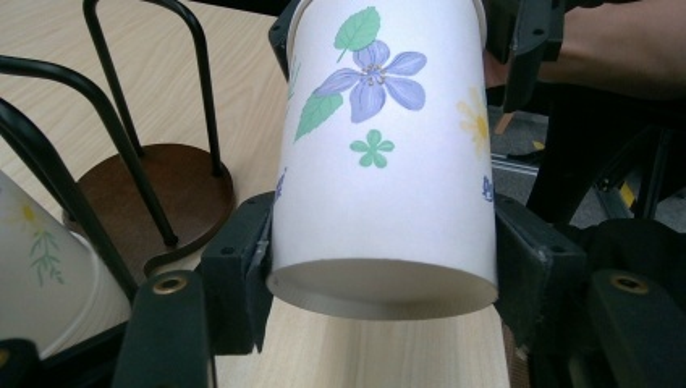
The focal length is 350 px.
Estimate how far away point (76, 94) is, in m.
0.326
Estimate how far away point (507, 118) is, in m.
1.499
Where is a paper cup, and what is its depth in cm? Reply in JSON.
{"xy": [384, 230], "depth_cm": 5.9}
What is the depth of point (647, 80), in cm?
29.5
